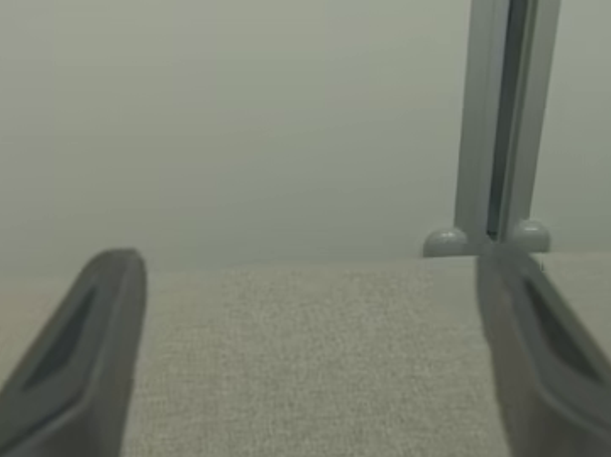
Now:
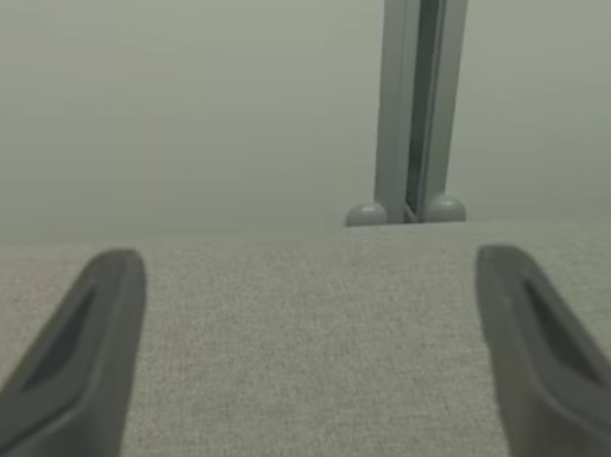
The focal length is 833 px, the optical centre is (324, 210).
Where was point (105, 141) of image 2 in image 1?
[173, 163]
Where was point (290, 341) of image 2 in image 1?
[404, 389]
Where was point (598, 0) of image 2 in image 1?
out of view
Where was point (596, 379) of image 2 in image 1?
on the gripper
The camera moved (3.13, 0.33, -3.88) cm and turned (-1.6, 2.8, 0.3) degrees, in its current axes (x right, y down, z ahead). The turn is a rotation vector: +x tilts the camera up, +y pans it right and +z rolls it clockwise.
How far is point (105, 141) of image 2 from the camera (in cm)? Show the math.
Same point in image 1: (173, 163)
Lens distortion: small
Without the rotation = (173, 163) rotated by (1.6, -2.8, -0.3) degrees = (130, 140)
Disparity in x = 130 - 105 = 25 px
Pixels from centre = 130 - 324 = -194 px
Depth = (focal length · move right - pixels from centre · move ahead) / disparity = (833 · 3.13 - (-194) · (-3.88)) / 25 = (2607.29 - 752.72) / 25 = 1854.57 / 25 = 74.2 cm
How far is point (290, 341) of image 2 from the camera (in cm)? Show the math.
Same point in image 1: (404, 389)
Lens distortion: small
Without the rotation = (404, 389) rotated by (1.6, -2.8, -0.3) degrees = (364, 364)
Disparity in x = 364 - 290 = 74 px
Pixels from centre = 364 - 324 = 40 px
Depth = (focal length · move right - pixels from centre · move ahead) / disparity = (833 · 3.13 - 40 · (-3.88)) / 74 = (2607.29 - (-155.2)) / 74 = 2762.49 / 74 = 37.3 cm
